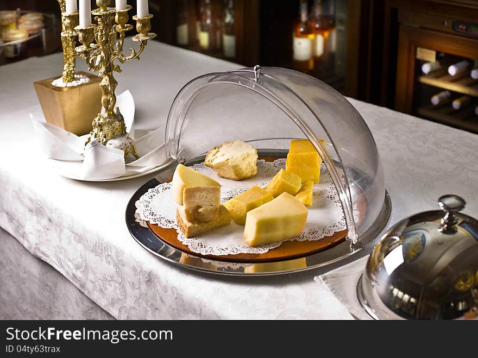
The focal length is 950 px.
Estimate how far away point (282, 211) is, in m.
1.524
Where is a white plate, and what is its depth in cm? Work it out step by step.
Position in the image: (75, 165)
Endpoints: (51, 167), (173, 161)
Size in the image = √((173 − 51)² + (167 − 161)²) = 122 px
Real size ≈ 23.5 cm
Depth = focal length × real size ÷ size in the image = 950 × 23.5 ÷ 122 = 183.0 cm
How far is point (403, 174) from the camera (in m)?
1.802
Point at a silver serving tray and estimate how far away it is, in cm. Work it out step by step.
Position in the image: (240, 269)
Endpoints: (127, 227), (369, 247)
Size in the image = √((369 − 127)² + (247 − 227)²) = 243 px
Real size ≈ 39.0 cm
Depth = focal length × real size ÷ size in the image = 950 × 39.0 ÷ 243 = 152.5 cm
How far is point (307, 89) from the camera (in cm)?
155.7
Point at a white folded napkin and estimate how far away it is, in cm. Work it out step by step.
Position in the image: (98, 152)
Endpoints: (42, 149), (163, 148)
Size in the image = √((163 − 42)² + (149 − 148)²) = 121 px
Real size ≈ 23.9 cm
Depth = focal length × real size ÷ size in the image = 950 × 23.9 ÷ 121 = 187.6 cm
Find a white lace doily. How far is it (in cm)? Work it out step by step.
Position in the image: (234, 232)
Endpoints: (134, 215), (341, 209)
Size in the image = √((341 − 134)² + (215 − 209)²) = 207 px
Real size ≈ 35.8 cm
Depth = focal length × real size ÷ size in the image = 950 × 35.8 ÷ 207 = 164.3 cm
